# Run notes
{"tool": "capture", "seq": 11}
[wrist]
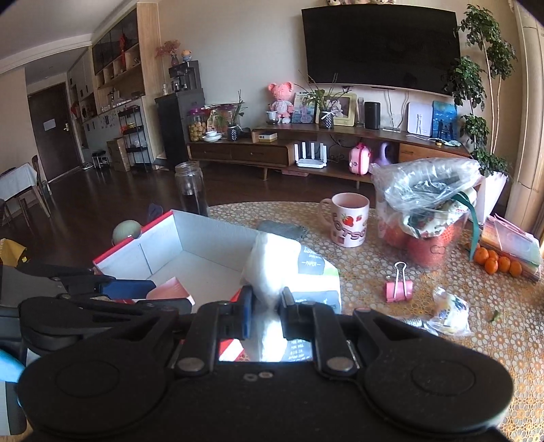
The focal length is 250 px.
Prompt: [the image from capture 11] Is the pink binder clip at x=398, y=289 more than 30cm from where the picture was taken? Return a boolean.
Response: true

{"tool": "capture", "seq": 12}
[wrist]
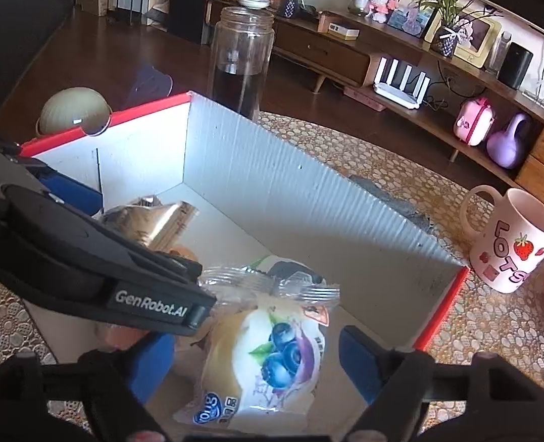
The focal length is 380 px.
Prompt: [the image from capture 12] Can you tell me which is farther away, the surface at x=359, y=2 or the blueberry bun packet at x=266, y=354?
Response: It's the surface at x=359, y=2.

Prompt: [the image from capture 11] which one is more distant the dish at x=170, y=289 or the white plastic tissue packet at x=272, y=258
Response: I think the dish.

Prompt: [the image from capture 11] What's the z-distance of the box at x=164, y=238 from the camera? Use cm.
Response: Depth: 50.5cm.

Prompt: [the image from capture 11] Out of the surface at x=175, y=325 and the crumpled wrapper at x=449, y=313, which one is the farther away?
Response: The farther one is the crumpled wrapper at x=449, y=313.

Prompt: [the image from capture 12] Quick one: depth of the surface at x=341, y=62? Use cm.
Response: The camera is 172.9cm from the surface at x=341, y=62.

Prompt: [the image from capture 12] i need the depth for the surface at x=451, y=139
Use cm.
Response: Close to 152.9cm.

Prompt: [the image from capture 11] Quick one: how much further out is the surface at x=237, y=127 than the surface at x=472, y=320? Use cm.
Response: About 186.4cm.

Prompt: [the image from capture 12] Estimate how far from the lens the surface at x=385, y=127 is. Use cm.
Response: It's 178.8cm away.

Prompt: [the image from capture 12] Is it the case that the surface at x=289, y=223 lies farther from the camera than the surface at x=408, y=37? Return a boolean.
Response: false

